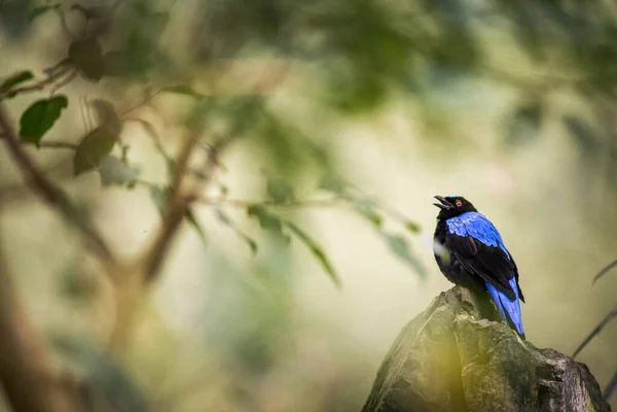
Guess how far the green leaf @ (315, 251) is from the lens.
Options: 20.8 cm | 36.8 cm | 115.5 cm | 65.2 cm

115.5 cm

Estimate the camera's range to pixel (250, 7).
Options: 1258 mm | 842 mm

1258 mm

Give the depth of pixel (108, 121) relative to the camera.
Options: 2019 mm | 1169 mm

1169 mm

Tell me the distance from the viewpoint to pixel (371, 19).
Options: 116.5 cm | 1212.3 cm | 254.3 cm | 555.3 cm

116.5 cm

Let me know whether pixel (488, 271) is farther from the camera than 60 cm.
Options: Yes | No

Yes

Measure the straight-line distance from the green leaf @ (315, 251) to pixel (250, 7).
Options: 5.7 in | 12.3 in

12.3 in

